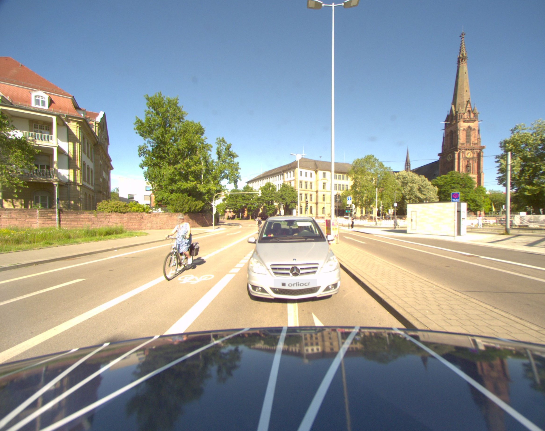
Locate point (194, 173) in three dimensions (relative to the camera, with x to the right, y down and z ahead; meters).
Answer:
(-11.74, -6.42, 33.87)

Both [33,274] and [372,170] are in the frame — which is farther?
[372,170]

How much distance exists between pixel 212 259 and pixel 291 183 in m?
71.8

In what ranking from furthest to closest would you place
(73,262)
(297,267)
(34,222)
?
(34,222) → (73,262) → (297,267)

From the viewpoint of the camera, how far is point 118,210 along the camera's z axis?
80.9 feet

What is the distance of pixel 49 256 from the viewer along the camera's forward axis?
1032 cm

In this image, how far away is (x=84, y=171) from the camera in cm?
3534

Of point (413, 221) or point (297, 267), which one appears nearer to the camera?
point (297, 267)

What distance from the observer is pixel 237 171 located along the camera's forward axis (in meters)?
35.3

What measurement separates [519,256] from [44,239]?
24.5m

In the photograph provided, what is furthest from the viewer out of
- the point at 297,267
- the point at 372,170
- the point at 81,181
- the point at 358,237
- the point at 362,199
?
the point at 372,170

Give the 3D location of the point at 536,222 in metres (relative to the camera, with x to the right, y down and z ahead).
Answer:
(38.01, 1.04, 28.17)

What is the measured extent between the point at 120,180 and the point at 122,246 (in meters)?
78.1

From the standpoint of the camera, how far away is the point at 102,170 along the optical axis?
4588cm

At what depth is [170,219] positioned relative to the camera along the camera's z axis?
29973 mm

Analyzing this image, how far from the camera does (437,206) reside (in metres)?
17.2

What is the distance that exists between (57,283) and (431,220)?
74.8 ft

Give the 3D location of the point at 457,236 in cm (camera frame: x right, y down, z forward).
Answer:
(1580, 174, 1704)

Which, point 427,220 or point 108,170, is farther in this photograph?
point 108,170

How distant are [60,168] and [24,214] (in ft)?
46.7

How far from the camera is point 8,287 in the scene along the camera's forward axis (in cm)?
616

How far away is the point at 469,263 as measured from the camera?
7.42 metres

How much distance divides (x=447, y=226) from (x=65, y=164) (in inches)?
1800
